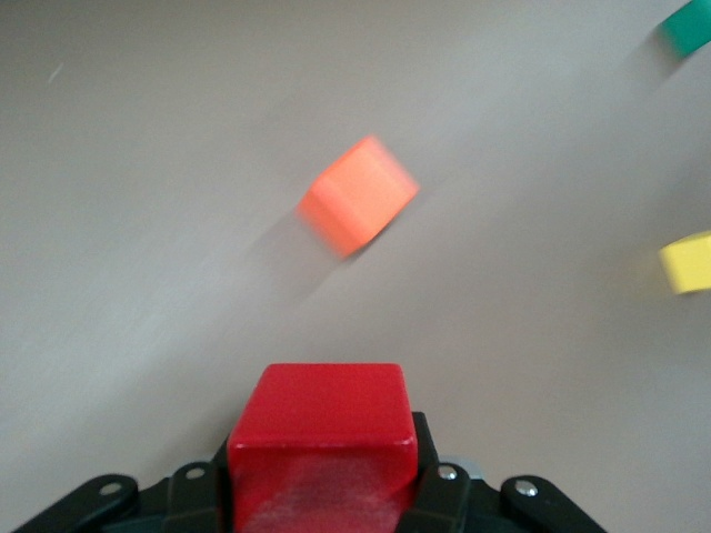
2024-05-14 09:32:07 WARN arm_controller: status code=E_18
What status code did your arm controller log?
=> E_18
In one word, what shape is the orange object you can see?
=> Cube
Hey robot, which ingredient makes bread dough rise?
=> Yeast
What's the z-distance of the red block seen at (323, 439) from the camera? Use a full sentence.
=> The red block seen at (323, 439) lies at roughly 10.6 centimeters from the camera.
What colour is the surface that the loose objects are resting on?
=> Grey
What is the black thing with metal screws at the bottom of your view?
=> It's your gripper.
